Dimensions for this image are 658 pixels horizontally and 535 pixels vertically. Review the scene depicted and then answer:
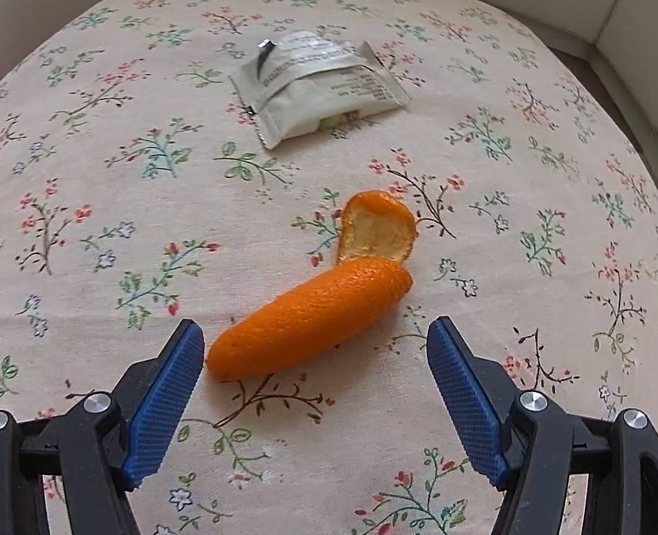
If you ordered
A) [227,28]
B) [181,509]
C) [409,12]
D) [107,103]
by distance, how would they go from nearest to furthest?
1. [181,509]
2. [107,103]
3. [227,28]
4. [409,12]

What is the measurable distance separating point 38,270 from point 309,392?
145 millimetres

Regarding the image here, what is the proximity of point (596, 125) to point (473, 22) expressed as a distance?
16.8 centimetres

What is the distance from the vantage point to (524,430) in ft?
0.229

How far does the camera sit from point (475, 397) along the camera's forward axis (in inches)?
3.25

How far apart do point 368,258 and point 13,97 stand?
29.9cm

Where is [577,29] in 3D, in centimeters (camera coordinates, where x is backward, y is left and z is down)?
(-76.7, -72.7, -65.3)

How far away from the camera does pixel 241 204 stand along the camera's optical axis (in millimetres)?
185

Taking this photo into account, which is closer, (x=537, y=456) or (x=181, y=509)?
(x=537, y=456)

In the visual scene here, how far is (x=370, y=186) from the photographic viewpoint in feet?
0.650

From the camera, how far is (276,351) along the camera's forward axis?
13.7 cm

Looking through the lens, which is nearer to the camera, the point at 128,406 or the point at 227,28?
the point at 128,406

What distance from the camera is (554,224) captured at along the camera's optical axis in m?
0.204

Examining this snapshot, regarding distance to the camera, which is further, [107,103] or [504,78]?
[504,78]

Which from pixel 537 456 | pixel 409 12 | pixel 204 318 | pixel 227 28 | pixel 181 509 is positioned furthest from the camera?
pixel 409 12

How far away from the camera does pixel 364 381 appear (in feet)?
0.503

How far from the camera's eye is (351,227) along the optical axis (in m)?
0.171

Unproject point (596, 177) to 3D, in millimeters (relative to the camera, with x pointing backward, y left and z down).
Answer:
(-232, -202, -62)

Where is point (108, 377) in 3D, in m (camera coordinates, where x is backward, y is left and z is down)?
(-0.138, 0.092, 0.048)

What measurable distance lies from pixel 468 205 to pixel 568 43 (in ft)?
3.544

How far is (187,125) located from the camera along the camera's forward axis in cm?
20.6

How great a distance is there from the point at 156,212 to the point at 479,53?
0.968ft
